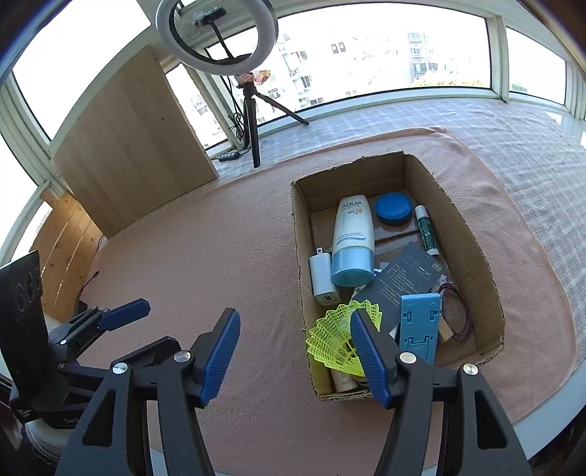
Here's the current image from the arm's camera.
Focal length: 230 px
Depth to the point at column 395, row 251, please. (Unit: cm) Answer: 25.2 centimetres
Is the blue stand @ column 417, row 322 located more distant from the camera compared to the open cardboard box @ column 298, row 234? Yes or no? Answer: no
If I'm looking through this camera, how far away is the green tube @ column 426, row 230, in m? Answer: 0.232 metres
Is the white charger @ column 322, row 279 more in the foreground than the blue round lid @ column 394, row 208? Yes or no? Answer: yes
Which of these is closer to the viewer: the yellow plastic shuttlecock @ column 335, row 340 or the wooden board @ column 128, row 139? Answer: the yellow plastic shuttlecock
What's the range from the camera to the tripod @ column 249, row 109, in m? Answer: 0.411 metres
